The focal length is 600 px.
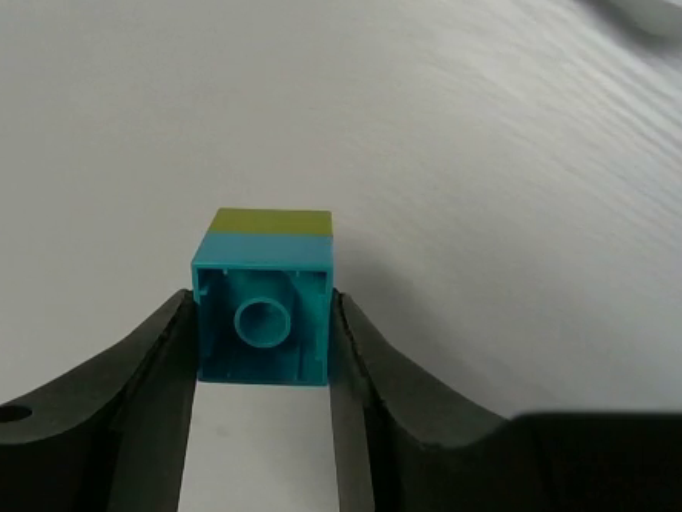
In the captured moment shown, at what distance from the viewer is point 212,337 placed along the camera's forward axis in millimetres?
142

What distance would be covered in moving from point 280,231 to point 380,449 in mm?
85

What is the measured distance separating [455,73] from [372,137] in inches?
1.54

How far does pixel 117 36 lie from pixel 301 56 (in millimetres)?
95

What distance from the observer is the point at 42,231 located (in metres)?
0.30

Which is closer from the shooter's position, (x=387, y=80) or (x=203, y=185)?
(x=387, y=80)

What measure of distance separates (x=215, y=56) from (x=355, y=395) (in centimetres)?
20.4

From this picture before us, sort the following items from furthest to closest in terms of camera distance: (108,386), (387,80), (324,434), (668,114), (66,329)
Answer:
(66,329), (324,434), (387,80), (668,114), (108,386)

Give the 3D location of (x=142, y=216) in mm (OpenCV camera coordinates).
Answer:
(-94, -19, 276)

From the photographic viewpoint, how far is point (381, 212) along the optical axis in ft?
0.79

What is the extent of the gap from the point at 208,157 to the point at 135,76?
0.178 feet

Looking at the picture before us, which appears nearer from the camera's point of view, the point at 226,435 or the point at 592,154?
the point at 592,154

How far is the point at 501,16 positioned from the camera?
0.721ft

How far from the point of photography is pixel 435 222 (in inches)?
9.25

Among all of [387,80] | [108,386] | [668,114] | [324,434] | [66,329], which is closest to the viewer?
[108,386]

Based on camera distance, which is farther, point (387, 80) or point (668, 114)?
point (387, 80)

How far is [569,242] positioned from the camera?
22.1 cm

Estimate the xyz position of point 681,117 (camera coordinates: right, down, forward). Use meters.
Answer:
(0.112, -0.046, 0.206)

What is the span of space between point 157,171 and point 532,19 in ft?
0.55

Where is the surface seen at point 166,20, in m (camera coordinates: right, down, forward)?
(-0.078, -0.106, 0.262)

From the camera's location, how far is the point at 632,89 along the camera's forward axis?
210mm

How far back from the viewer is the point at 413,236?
238mm

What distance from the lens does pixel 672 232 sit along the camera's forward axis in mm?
211
